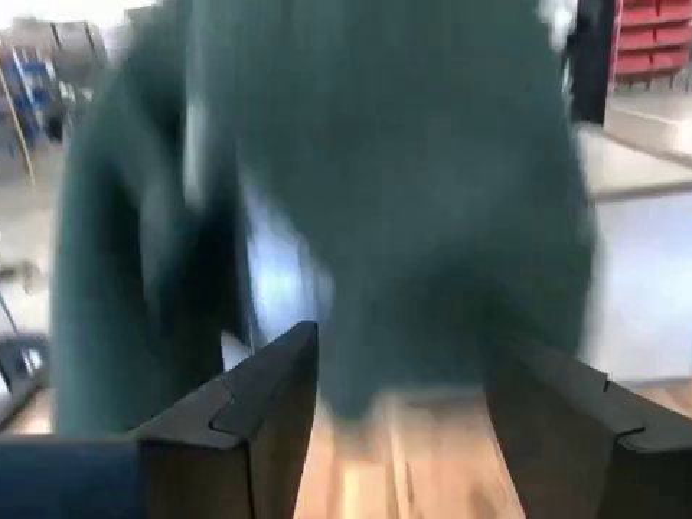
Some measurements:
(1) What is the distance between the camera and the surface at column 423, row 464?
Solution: 15.7 inches.
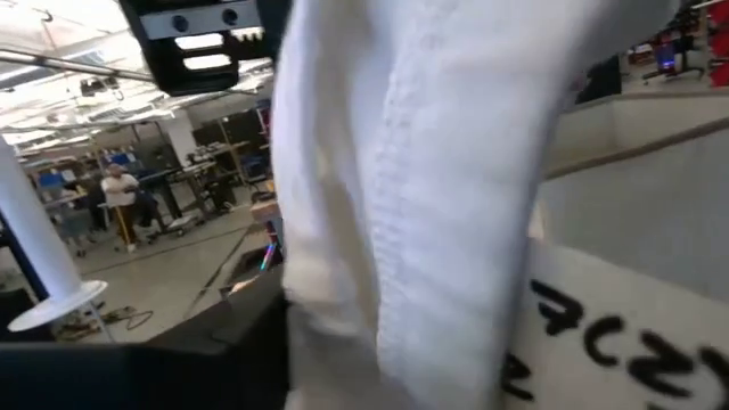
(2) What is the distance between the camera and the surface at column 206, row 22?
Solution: 5.6 inches.
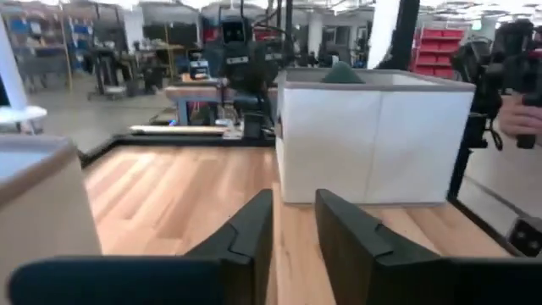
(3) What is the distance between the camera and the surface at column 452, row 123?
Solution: 16.6 inches.
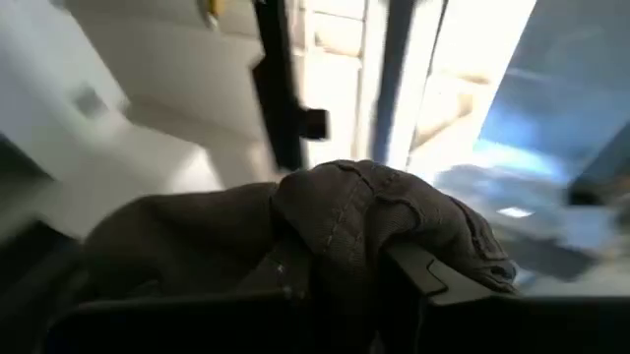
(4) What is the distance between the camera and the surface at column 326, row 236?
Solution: 2.9 inches.
